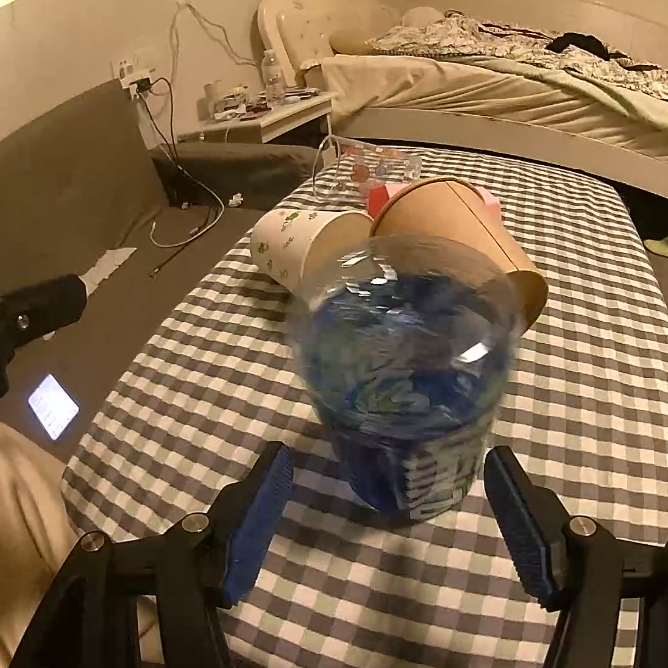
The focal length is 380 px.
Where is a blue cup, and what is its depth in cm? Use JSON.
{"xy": [408, 383], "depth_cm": 9.5}
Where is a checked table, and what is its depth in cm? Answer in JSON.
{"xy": [603, 370], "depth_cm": 21.7}
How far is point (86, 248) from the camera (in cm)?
69.8
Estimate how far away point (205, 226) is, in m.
0.79
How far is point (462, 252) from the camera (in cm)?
12.3
